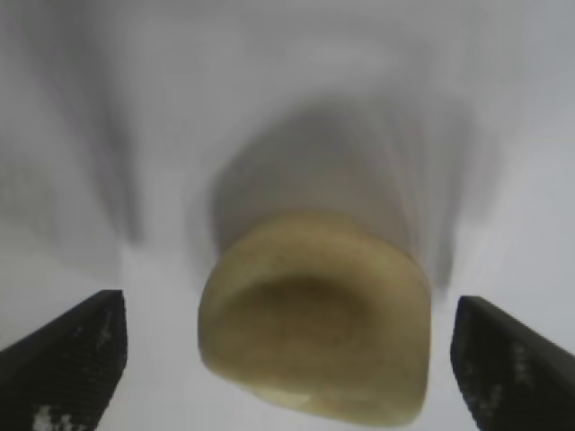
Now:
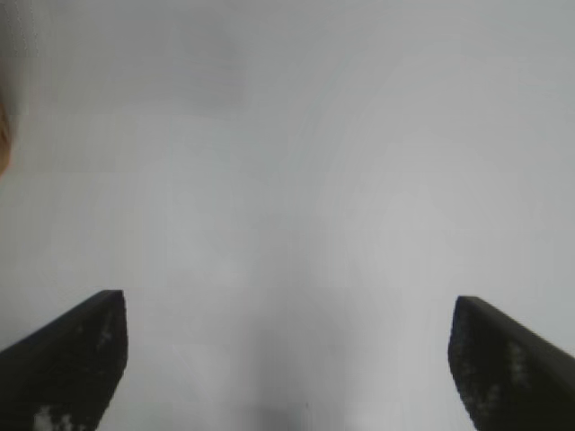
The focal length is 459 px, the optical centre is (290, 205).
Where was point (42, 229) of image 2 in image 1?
out of view
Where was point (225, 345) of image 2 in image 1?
out of view
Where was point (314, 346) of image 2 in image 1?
out of view
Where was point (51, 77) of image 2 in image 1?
out of view
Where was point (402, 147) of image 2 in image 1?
out of view
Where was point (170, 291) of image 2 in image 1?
out of view
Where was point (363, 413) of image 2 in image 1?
out of view
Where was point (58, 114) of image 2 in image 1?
out of view
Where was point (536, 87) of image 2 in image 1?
out of view
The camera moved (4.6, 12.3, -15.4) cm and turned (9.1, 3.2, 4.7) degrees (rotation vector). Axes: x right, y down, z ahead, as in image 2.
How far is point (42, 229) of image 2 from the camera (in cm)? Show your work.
Same point in image 1: out of view, so can't triangulate
Estimated depth ≈ 31.0 cm
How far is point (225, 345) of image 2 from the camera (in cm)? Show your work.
Same point in image 1: out of view, so can't triangulate
Estimated depth ≈ 33.1 cm
